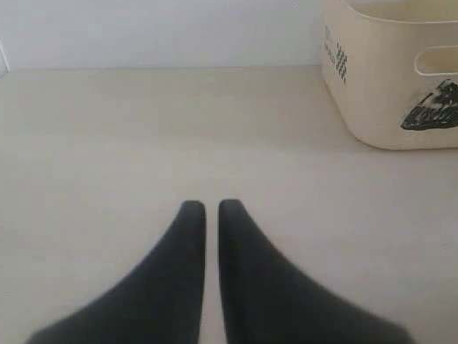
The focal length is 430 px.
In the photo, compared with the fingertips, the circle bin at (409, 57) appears higher.
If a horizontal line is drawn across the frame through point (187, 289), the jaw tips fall above it.
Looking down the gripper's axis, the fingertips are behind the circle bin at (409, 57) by 28.0 centimetres.
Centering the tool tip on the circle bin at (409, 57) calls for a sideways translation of 17.1 centimetres to the right.
